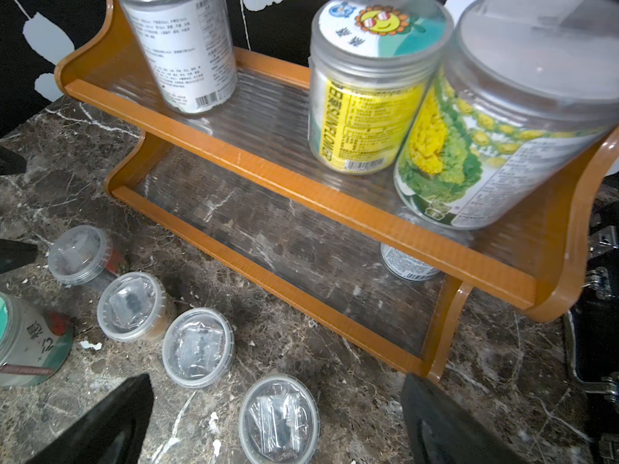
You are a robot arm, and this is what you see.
The gap between the jaw tips and the white-lid jar at x=375, y=47 is about 172 mm.
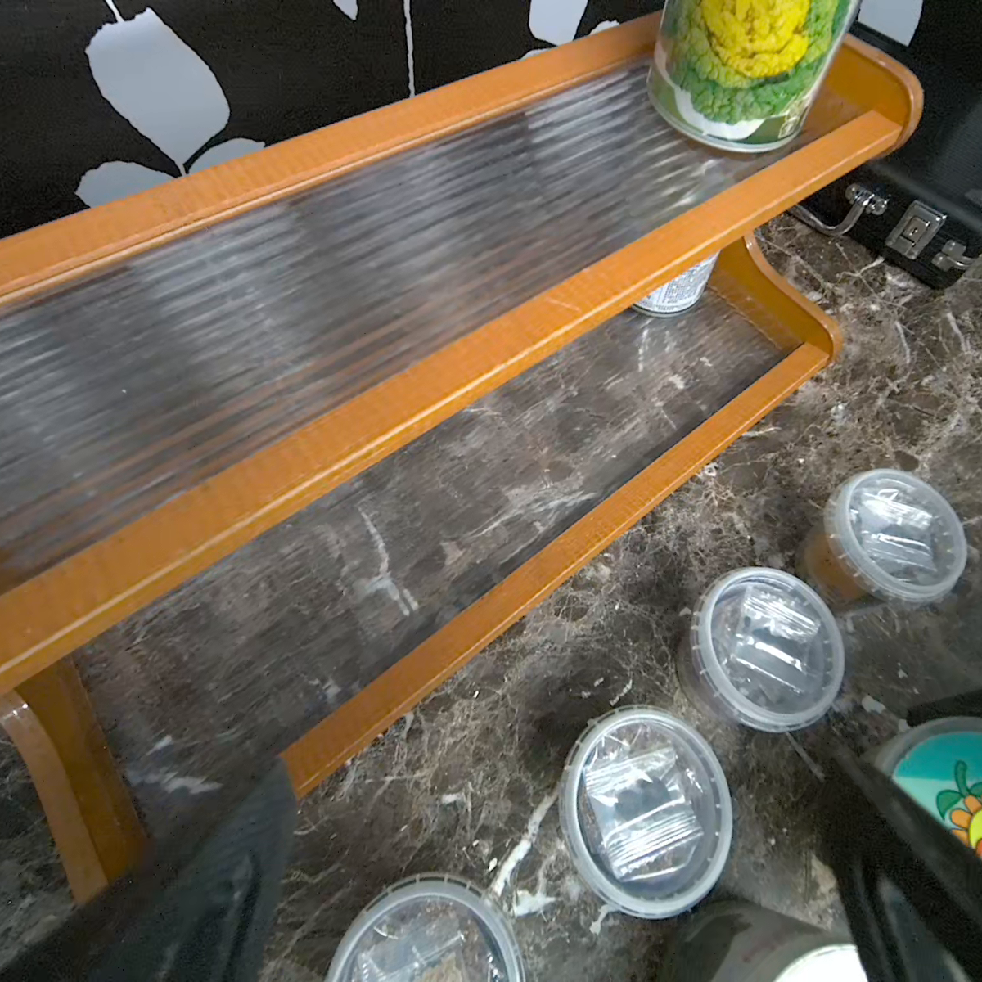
The gap between the jaw tips and the tin can at x=744, y=56 is about 271 mm.
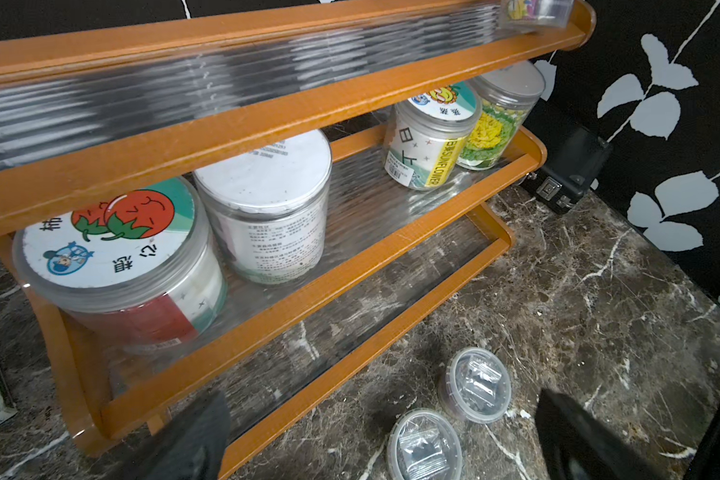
The gap between the jaw tips and the tomato-lid jar at x=119, y=259 is about 149 mm.
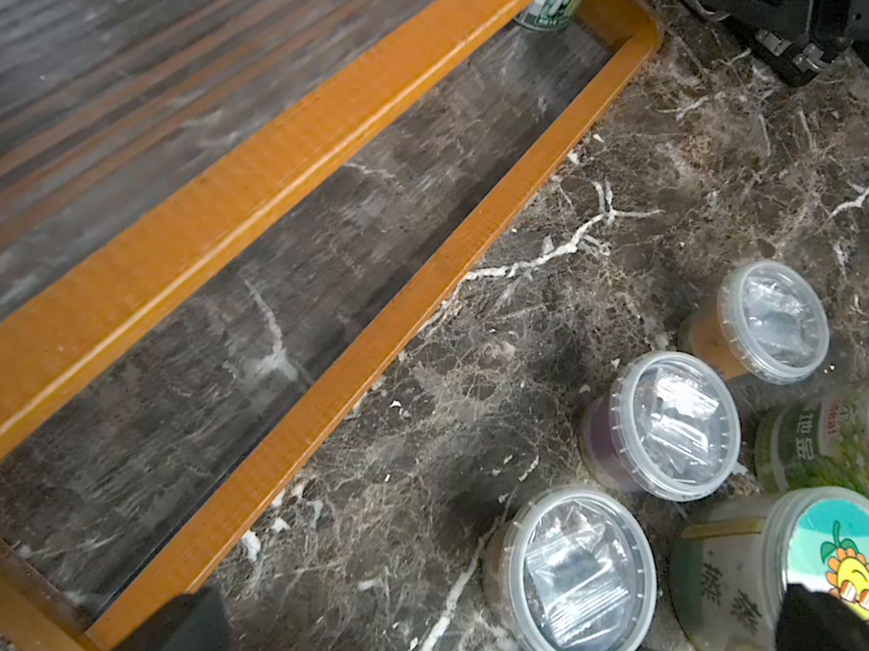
The gap between the jaw tips and the can at x=818, y=539 is about 230 mm.
